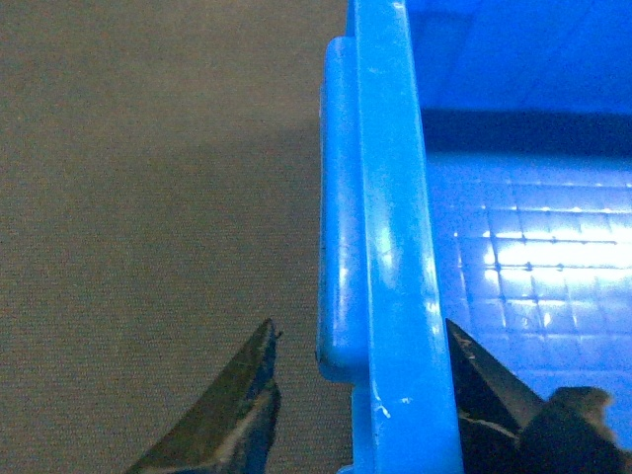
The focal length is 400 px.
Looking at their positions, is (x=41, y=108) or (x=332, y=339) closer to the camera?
(x=332, y=339)

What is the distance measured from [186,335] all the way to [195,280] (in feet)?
0.108

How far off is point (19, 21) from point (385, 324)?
16.66 inches

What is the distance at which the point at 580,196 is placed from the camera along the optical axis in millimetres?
278

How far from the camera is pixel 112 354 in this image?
22.2cm

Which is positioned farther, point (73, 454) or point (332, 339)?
point (73, 454)

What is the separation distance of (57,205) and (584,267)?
1.123 ft

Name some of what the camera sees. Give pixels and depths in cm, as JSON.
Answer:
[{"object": "carpet", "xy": [147, 197], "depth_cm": 26.5}]

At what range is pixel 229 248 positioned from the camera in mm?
251

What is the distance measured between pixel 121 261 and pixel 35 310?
0.053 meters

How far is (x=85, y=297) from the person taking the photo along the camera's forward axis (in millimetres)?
234

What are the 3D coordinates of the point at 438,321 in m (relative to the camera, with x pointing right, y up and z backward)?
(0.021, -0.014, -0.072)

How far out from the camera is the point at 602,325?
0.784 feet

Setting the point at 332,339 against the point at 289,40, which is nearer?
the point at 332,339

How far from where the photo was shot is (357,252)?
83 mm

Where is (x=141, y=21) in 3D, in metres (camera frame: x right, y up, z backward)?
(-0.157, 0.193, -0.341)

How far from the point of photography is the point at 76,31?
33.2cm

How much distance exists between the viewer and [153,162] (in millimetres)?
277
